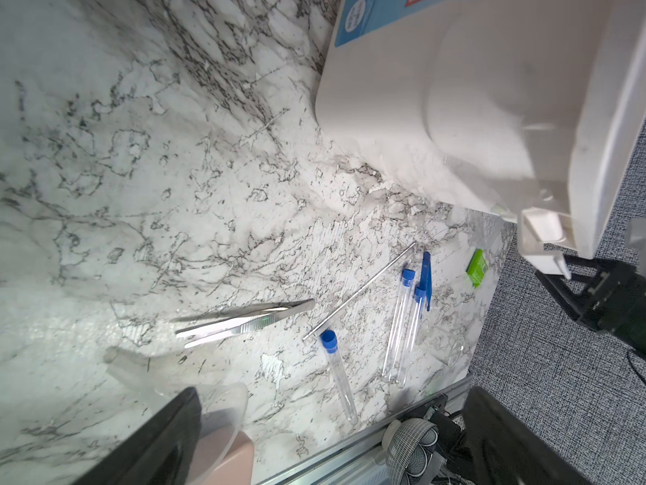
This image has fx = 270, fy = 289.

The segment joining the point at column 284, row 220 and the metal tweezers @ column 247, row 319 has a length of 3.1 inches.
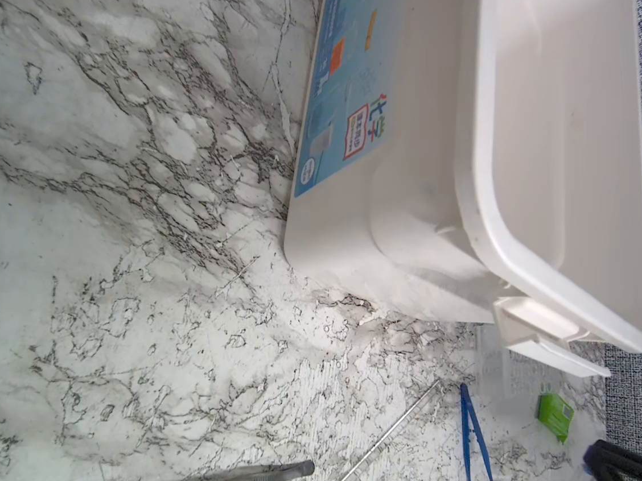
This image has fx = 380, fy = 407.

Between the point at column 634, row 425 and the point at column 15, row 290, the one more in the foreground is the point at column 15, row 290.
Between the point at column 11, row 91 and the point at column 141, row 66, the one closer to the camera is the point at column 11, row 91.
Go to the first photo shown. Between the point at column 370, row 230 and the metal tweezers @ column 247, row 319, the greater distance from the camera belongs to the point at column 370, row 230.
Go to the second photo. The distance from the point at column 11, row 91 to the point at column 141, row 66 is 3.0 inches.
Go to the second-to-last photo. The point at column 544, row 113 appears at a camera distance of 3.6 inches.
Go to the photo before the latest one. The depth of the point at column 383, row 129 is 6.3 inches.
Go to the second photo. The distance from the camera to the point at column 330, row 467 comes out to 11.4 inches.
